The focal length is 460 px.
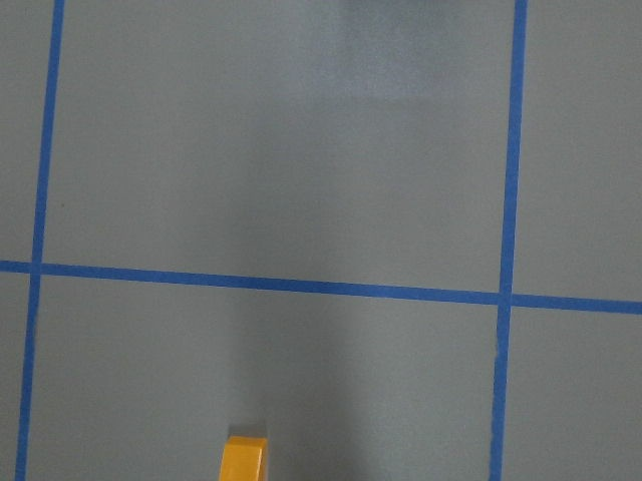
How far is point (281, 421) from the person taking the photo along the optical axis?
0.39m

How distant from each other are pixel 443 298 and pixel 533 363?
86 mm

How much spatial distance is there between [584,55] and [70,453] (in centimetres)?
54.3

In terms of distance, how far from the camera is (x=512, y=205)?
373 millimetres

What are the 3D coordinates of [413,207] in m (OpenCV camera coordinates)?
(0.075, -0.025, 0.380)

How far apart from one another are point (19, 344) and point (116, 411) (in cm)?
10.6

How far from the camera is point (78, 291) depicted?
1.323ft

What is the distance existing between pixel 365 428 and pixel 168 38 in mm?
371

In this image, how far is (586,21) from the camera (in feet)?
1.22

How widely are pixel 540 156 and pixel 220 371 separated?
0.32 meters

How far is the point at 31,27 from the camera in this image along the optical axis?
413 millimetres

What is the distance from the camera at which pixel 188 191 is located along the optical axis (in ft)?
1.30

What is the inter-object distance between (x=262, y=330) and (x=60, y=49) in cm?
30.6

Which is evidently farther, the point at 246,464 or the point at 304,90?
the point at 304,90

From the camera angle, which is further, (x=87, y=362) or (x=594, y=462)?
(x=87, y=362)

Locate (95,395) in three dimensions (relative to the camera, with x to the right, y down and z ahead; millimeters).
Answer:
(-195, 135, 399)

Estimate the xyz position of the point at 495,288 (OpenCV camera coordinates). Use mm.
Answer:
(139, 40, 373)

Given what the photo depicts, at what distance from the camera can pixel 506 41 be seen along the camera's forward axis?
37.7 centimetres

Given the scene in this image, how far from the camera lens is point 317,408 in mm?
383

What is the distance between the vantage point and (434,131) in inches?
14.96
